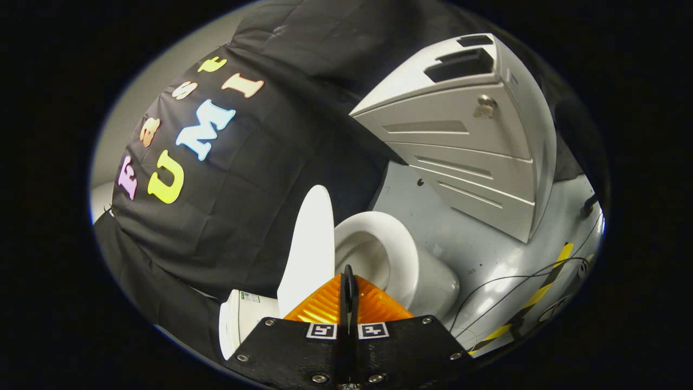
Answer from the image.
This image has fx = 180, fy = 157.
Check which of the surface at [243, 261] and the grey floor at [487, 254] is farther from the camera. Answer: surface at [243, 261]
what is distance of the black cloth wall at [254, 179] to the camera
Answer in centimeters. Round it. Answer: 87
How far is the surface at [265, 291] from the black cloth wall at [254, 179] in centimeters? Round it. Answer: 85
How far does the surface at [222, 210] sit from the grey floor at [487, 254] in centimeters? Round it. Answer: 125
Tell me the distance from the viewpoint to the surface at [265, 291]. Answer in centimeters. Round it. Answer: 96
